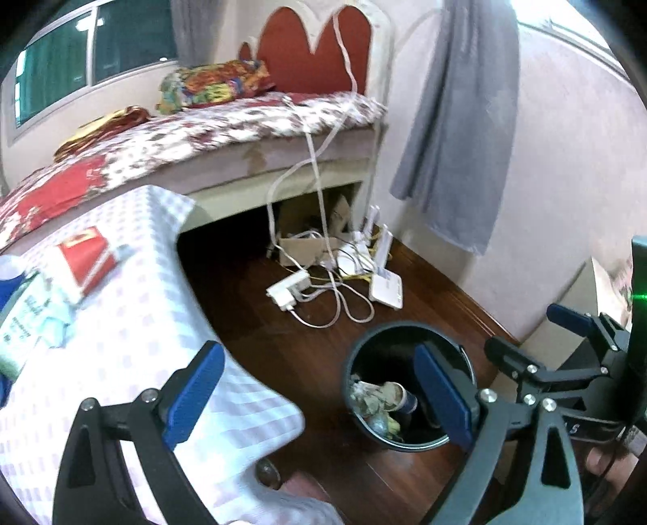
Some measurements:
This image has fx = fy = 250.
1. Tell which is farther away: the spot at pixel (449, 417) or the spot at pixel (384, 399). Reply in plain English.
Comparing how far the spot at pixel (449, 417) and the spot at pixel (384, 399) are from the camera, the farther is the spot at pixel (384, 399).
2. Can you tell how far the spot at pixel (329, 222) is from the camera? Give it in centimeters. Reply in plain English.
The camera's distance to the spot at pixel (329, 222) comes out to 95.4 cm.
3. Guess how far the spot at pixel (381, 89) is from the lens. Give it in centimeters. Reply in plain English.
From the viewpoint of this photo, the spot at pixel (381, 89) is 63.0 cm away.
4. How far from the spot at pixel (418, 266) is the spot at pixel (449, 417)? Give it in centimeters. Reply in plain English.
The spot at pixel (449, 417) and the spot at pixel (418, 266) sit about 85.0 cm from each other.
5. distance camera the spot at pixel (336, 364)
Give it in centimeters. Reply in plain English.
The z-distance from the camera to the spot at pixel (336, 364) is 62.0 cm.
